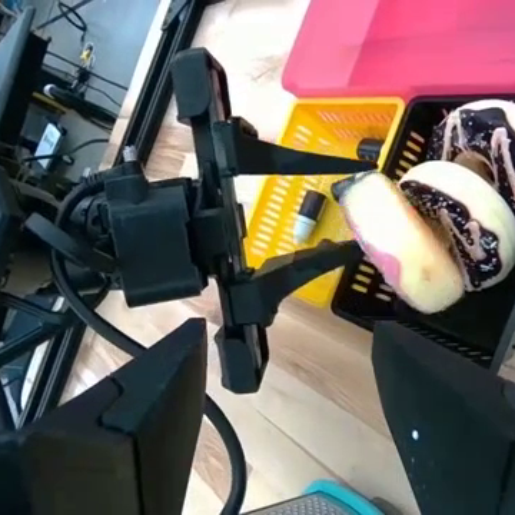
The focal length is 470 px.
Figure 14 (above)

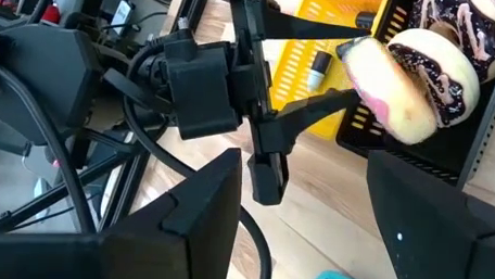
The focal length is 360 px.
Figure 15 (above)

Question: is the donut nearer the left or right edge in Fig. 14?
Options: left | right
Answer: right

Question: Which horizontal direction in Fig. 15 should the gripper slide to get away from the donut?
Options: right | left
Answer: left

